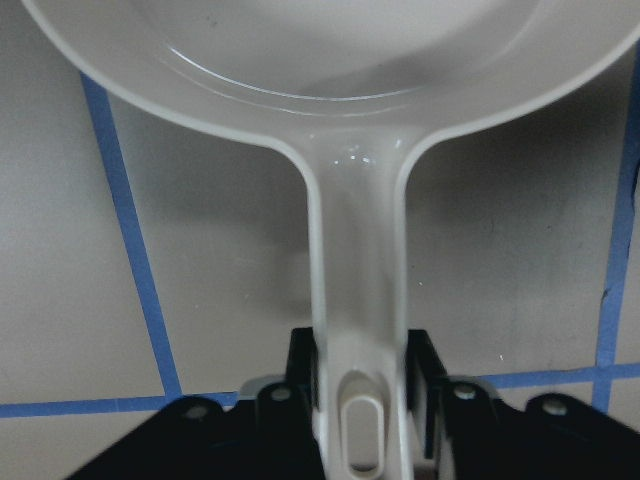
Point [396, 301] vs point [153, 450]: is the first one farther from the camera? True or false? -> true
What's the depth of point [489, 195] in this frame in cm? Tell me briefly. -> Looking through the camera, point [489, 195] is about 22.0 centimetres away.
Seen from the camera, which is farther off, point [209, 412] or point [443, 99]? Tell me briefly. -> Of point [209, 412] and point [443, 99], the more distant from the viewpoint is point [443, 99].
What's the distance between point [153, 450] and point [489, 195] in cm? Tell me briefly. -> Point [153, 450] and point [489, 195] sit about 18.1 centimetres from each other.
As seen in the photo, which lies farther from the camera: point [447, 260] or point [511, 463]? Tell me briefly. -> Of the pair point [447, 260] and point [511, 463], the one farther out is point [447, 260].
